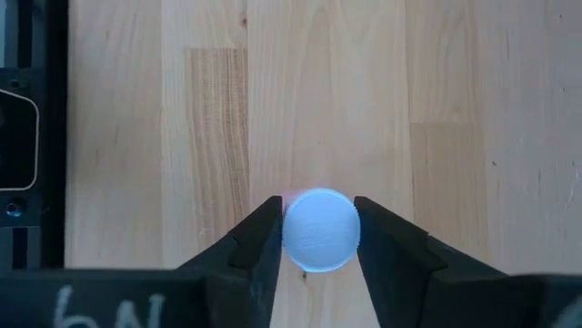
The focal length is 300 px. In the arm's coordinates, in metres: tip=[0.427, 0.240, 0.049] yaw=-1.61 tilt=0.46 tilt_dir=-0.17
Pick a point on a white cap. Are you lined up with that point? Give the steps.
White cap: at (322, 218)
Spot straight below the gripper: (317, 213)
Error right in the image: about 0.000 m
Error up in the image: about -0.001 m
Image right, in the arm's axes = (cos(yaw), sin(yaw)) = (cos(-1.61), sin(-1.61)) = (-0.039, -0.999)
Image up, in the arm's axes = (-sin(yaw), cos(yaw)) = (0.999, -0.039)
Move = error right * image right + error up * image up = 0.000 * (-0.039, -0.999) + (-0.001) * (0.999, -0.039) = (-0.001, 0.000) m
New position = tip + move = (0.427, 0.240) + (-0.001, 0.000) = (0.426, 0.240) m
Distance to move = sqrt((-0.001)^2 + 0.000^2) = 0.001 m
Lined up (within 0.02 m)? 0.001 < 0.02, so yes
